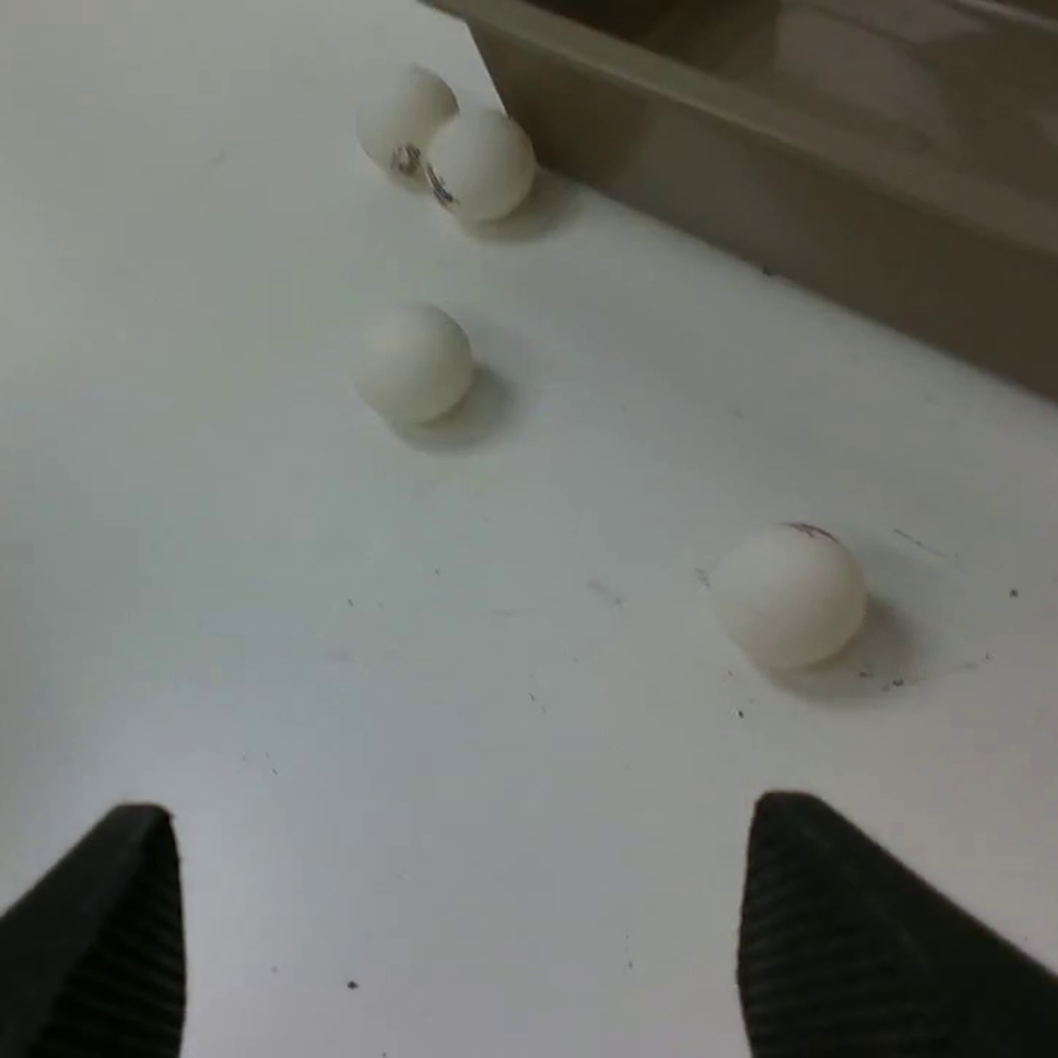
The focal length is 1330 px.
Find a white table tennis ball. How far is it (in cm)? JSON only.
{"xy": [788, 578], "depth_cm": 35.0}
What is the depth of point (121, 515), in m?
0.444
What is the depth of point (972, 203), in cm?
35.0
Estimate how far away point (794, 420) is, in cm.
42.4
